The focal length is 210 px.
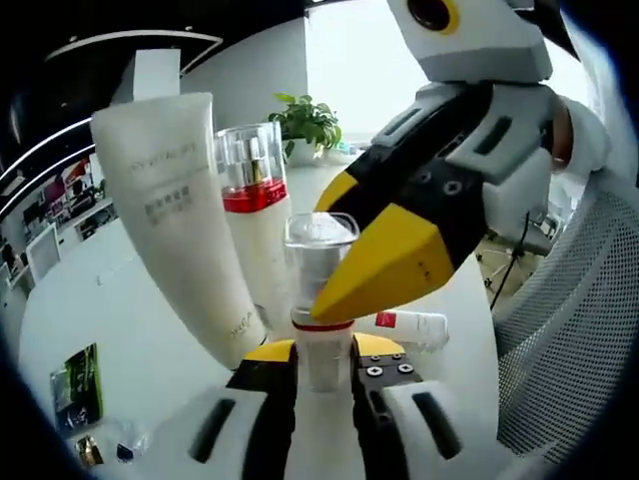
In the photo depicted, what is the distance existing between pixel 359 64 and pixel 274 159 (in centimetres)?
254.0

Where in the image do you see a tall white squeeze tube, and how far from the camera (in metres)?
(180, 209), 0.072 metres

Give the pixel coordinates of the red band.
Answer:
[317, 327]

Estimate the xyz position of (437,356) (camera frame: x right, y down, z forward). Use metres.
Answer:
(0.097, 0.096, 0.135)

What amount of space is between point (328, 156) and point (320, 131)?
132 millimetres

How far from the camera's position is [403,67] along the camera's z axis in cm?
156.5

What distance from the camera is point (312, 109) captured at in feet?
2.730

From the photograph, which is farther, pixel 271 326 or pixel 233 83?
pixel 233 83

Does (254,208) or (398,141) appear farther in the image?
(254,208)

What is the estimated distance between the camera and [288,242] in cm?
7.2

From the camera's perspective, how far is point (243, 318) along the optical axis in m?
0.112

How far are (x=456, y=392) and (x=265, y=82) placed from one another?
10.019 ft

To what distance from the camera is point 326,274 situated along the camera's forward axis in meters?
0.072

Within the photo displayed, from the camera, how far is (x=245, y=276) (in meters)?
0.127

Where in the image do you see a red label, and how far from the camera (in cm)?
[386,320], 14.5 cm

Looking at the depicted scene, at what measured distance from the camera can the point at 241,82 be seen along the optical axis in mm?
2190

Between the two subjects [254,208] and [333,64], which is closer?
[254,208]

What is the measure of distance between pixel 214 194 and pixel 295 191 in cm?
47.6

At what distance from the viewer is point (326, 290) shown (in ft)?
0.219

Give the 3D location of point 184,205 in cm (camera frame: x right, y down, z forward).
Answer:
(-5.6, -1.4, 7.4)
